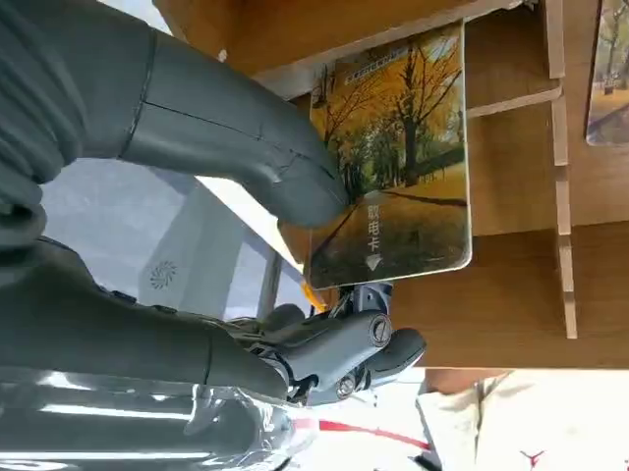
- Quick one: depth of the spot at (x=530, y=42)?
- Approximately 10.9 cm.
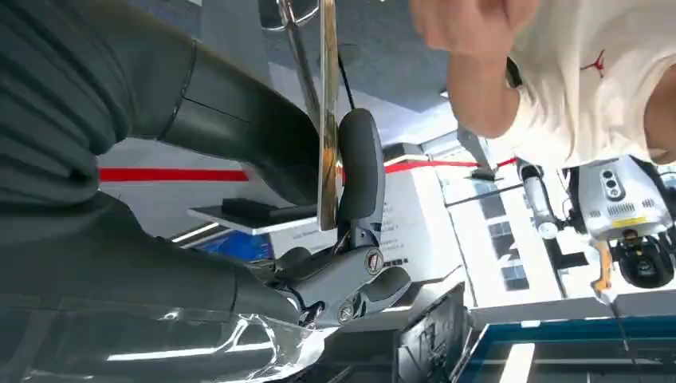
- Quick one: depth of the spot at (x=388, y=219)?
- Approximately 568.4 cm.
